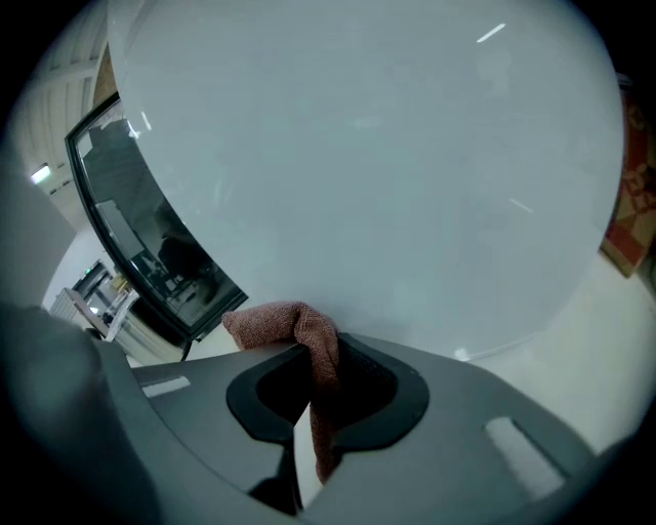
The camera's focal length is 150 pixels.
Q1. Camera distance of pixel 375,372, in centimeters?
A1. 6.5cm.

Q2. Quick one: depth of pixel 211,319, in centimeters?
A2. 49.1cm.

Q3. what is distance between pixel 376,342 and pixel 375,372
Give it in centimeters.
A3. 2.3cm.

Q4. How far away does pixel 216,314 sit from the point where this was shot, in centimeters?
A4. 49.9cm.

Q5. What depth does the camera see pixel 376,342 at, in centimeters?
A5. 8.6cm.

